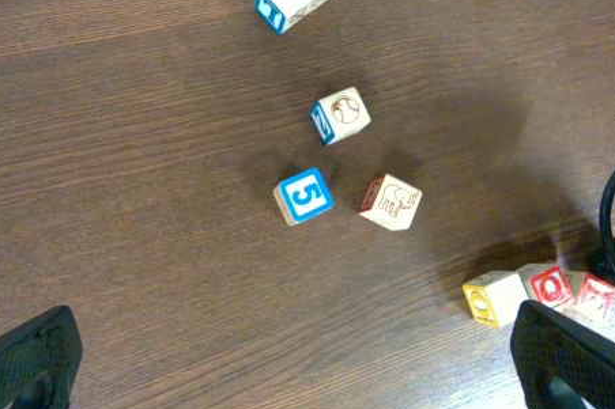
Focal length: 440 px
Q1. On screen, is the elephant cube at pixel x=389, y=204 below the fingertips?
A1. Nope.

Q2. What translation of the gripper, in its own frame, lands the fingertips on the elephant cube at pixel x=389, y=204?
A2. The fingertips will meet the elephant cube at pixel x=389, y=204 after a gripper-frame move of 6.4 centimeters right, 8.7 centimeters down and 20.1 centimeters forward.

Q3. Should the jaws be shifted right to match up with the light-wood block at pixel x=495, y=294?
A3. yep

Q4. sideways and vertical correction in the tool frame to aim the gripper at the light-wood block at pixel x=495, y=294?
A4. The gripper should go 14.1 centimeters right and 14.5 centimeters down.

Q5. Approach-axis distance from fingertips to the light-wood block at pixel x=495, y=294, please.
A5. Estimated 17.4 centimeters.

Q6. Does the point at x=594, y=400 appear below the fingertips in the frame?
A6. Yep.

